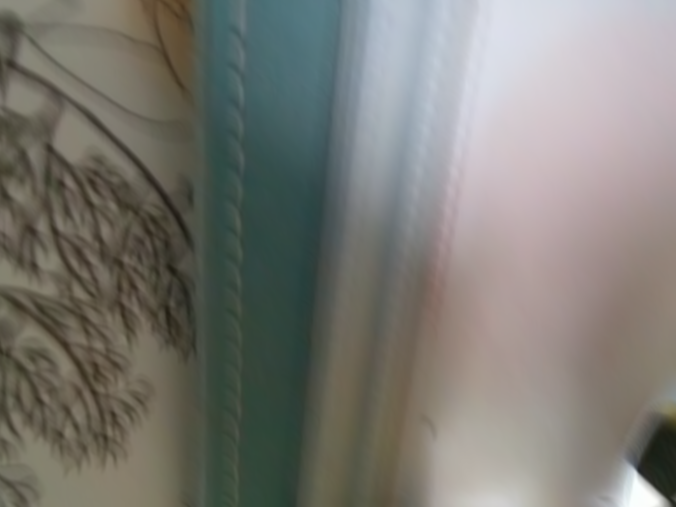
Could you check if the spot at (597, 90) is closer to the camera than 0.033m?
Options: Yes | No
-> No
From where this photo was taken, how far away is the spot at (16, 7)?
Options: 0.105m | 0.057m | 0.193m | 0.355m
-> 0.057m
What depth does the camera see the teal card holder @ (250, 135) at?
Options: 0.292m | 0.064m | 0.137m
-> 0.064m
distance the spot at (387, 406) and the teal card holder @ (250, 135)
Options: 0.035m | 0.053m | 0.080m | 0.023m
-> 0.035m
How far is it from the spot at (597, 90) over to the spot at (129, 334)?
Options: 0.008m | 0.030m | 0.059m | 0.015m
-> 0.059m
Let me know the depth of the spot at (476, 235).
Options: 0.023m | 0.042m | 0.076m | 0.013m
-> 0.076m
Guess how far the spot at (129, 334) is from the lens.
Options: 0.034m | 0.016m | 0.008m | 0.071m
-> 0.071m
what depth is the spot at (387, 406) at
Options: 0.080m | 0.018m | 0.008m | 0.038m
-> 0.080m
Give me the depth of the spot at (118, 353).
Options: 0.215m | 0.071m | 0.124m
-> 0.071m
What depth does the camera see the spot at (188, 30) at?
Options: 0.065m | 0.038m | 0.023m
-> 0.065m
